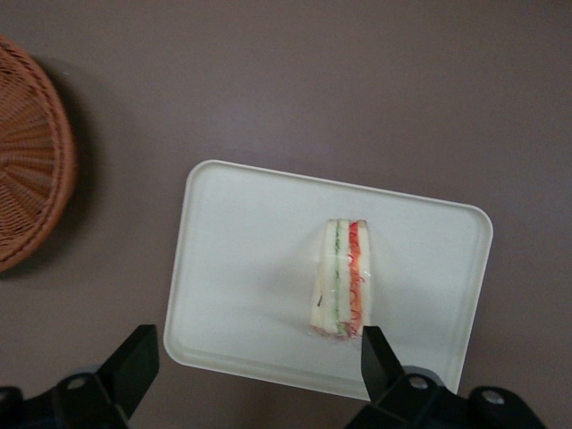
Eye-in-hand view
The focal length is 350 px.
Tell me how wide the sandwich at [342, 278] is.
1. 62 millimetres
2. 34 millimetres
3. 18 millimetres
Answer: 1
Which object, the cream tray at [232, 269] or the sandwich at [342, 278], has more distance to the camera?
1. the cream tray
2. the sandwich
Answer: 1
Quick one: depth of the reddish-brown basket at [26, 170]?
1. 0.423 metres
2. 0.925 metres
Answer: 1
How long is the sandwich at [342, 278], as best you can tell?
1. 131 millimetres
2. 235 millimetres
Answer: 1
